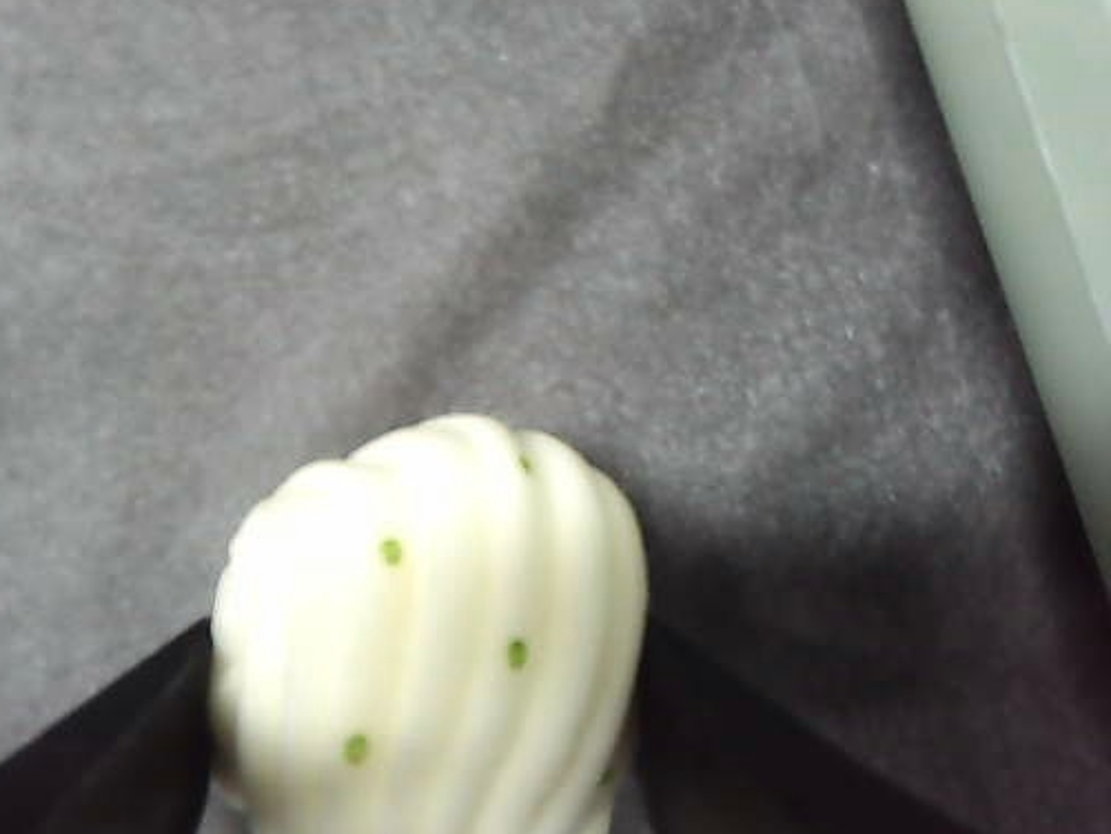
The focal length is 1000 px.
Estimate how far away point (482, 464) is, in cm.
11.0
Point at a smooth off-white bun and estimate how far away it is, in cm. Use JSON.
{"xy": [433, 597], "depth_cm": 10.2}
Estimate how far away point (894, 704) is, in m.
0.132
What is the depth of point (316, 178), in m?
0.137
